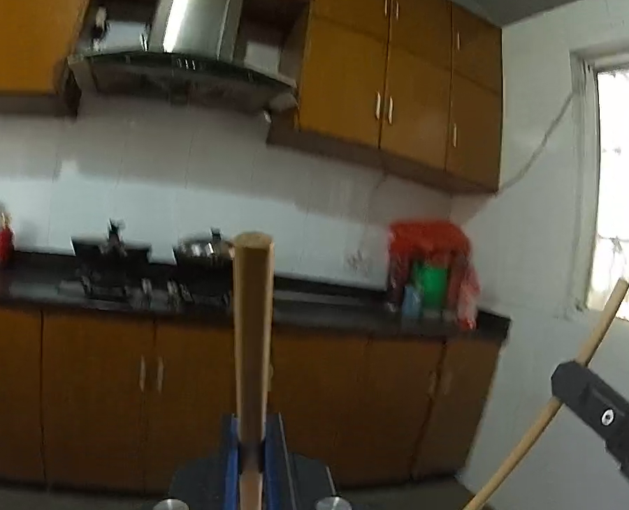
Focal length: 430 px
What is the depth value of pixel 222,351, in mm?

Roughly 1393 millimetres from the viewpoint.

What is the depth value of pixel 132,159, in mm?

Roughly 1758 millimetres from the viewpoint.

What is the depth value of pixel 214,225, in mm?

Roughly 1919 millimetres from the viewpoint.

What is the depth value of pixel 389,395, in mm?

Roughly 1666 millimetres from the viewpoint.

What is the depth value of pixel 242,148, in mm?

Roughly 1952 millimetres from the viewpoint.

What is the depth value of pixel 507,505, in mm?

Roughly 1604 millimetres from the viewpoint.

